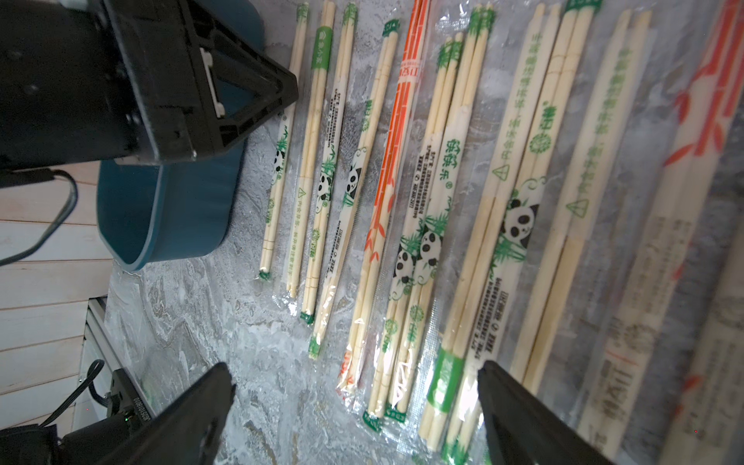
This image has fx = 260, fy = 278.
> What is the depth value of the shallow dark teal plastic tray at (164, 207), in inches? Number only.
7.5
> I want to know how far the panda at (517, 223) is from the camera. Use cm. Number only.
11.5
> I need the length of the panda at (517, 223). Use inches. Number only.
0.7
